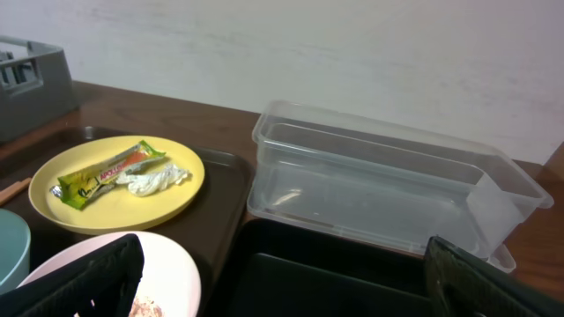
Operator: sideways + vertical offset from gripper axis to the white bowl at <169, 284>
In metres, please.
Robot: Left 0.090 m / down 0.121 m
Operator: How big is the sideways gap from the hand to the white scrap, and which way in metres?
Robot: Left 0.155 m
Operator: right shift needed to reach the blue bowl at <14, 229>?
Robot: No
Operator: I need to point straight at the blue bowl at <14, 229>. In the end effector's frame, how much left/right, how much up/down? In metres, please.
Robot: Left 0.217 m / down 0.078 m
